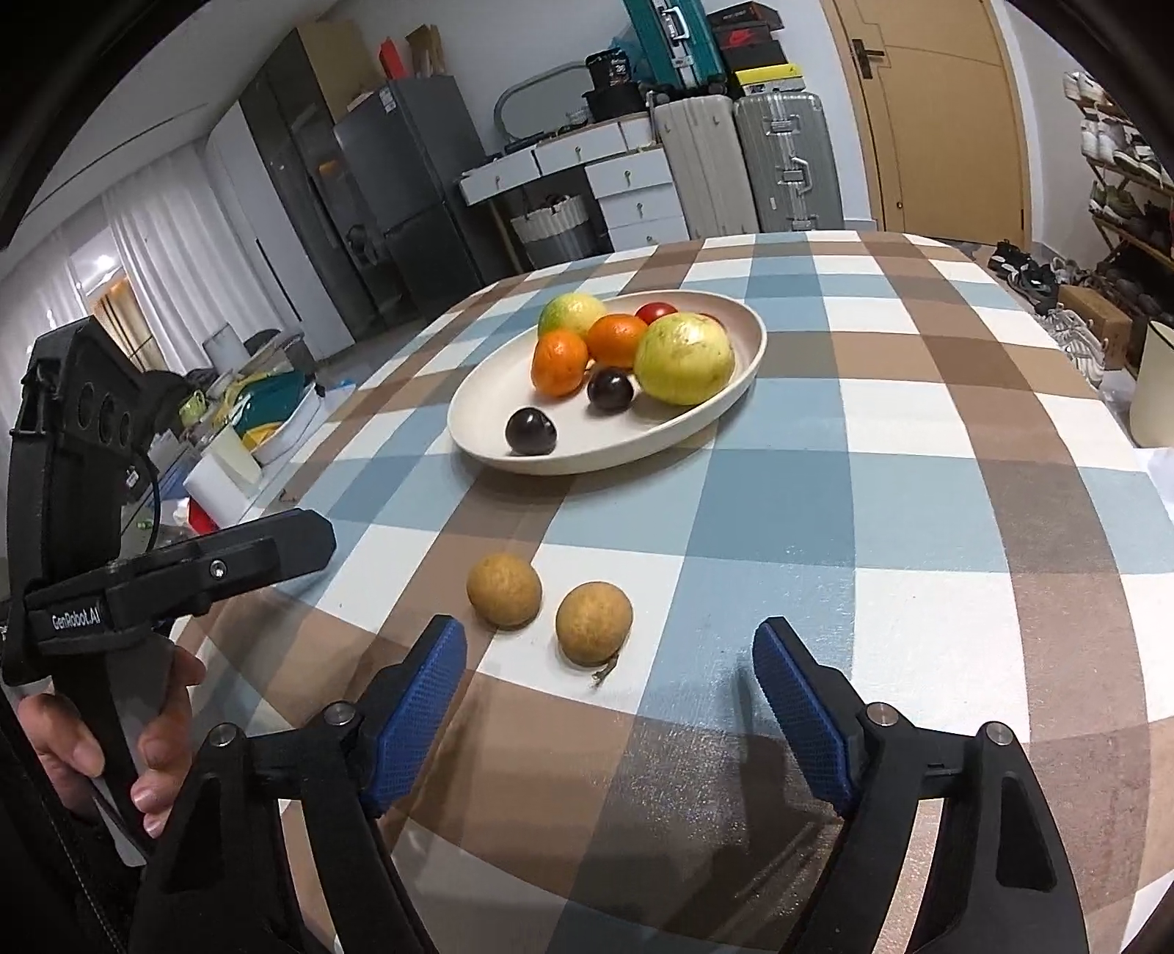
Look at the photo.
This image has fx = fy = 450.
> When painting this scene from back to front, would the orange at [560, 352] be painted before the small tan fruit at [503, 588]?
yes
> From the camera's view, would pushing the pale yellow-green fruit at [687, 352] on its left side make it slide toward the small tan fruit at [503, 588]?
no
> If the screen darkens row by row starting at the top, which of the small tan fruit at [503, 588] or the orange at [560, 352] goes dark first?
the orange
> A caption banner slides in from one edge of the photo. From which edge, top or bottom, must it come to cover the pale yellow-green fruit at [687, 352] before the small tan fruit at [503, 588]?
top
